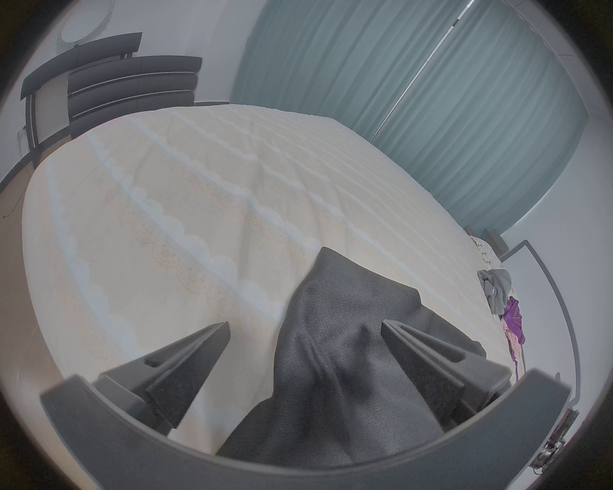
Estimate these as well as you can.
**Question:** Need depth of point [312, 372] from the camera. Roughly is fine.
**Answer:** Approx. 82 millimeters.

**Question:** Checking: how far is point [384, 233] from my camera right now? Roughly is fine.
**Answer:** Approx. 253 millimeters.

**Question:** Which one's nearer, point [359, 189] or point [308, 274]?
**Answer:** Point [308, 274].

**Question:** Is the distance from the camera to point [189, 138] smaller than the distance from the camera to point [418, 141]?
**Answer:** Yes.

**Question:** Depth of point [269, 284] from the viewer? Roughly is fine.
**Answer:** Approx. 121 millimeters.

